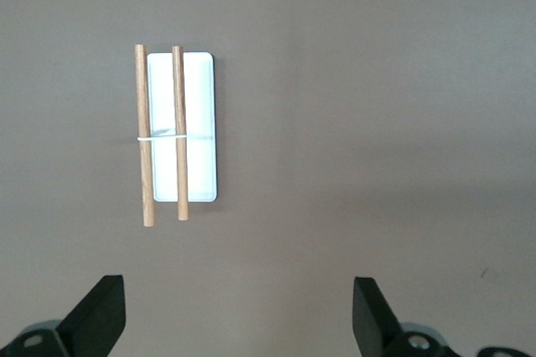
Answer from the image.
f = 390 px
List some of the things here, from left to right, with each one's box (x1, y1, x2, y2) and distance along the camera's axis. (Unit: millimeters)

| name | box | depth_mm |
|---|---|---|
| wooden chopstick | [135, 44, 155, 227] | 537 |
| white rectangular tray | [148, 52, 217, 202] | 612 |
| wooden chopstick | [173, 46, 189, 221] | 529 |

